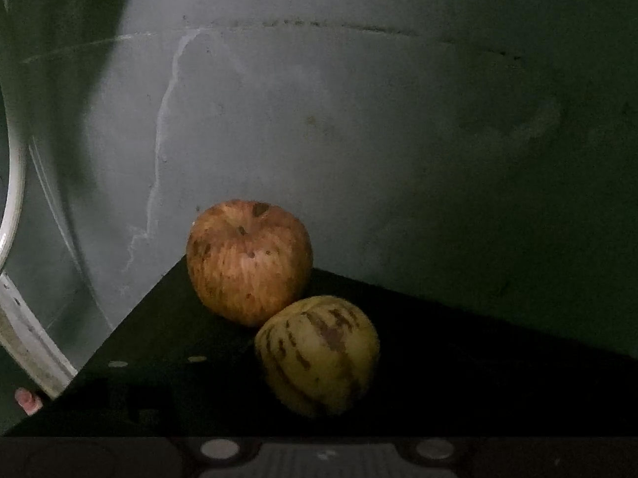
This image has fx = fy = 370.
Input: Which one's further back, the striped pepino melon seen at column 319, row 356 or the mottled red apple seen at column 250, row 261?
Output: mottled red apple
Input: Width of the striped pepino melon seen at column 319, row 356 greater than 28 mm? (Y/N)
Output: Y
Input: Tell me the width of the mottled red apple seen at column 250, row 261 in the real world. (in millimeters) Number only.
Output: 64
